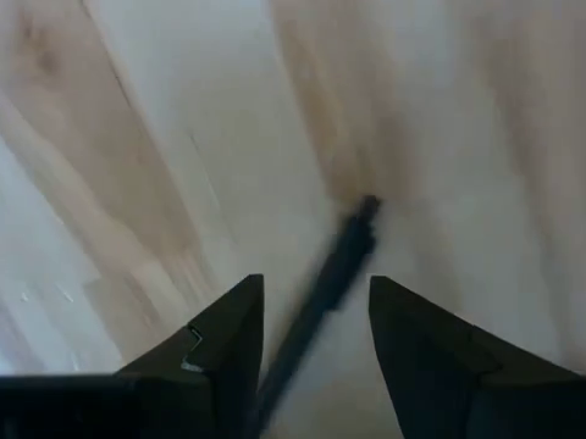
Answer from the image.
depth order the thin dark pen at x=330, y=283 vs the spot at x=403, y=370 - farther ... the thin dark pen at x=330, y=283
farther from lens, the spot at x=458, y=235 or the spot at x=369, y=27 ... the spot at x=458, y=235
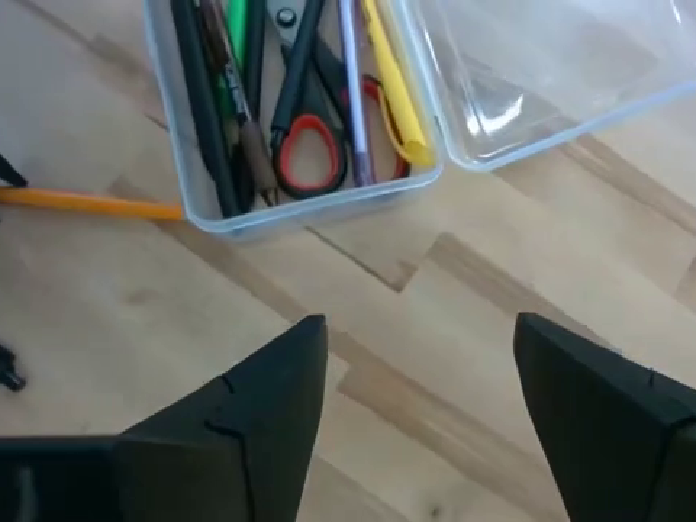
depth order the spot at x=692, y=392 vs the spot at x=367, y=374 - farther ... the spot at x=367, y=374
